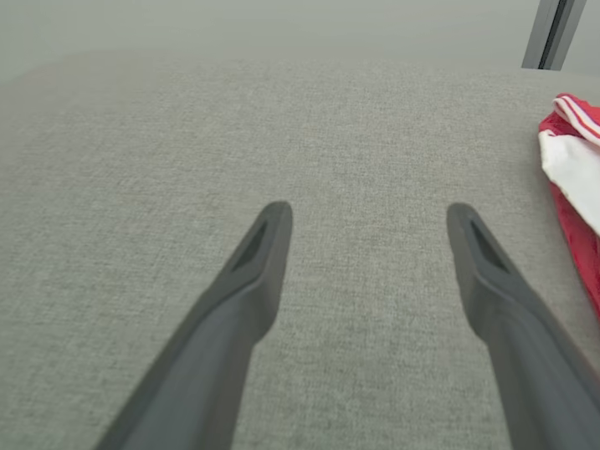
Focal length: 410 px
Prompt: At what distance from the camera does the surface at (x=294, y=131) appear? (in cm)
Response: Roughly 27 centimetres.

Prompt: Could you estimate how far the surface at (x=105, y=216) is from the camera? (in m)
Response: Close to 0.22 metres.

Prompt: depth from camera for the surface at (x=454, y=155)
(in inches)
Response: The depth is 9 inches.

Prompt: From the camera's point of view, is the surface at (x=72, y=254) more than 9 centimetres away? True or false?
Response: True.

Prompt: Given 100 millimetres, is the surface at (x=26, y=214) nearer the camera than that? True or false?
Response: False.

